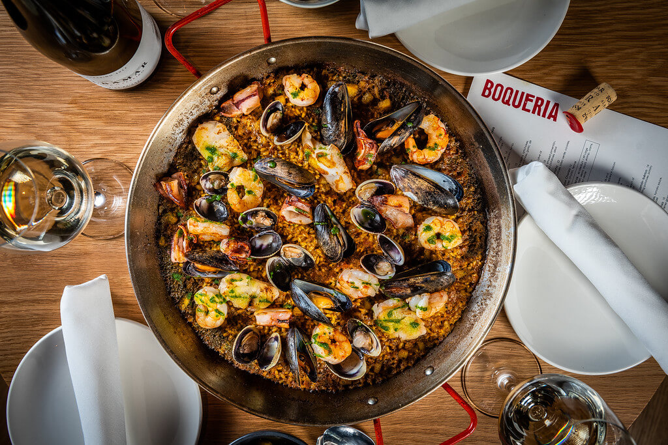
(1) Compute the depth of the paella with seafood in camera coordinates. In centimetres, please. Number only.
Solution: 37.0
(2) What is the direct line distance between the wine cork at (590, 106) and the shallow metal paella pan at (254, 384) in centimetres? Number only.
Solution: 36.5
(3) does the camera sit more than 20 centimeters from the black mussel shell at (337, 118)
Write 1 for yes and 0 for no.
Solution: 1
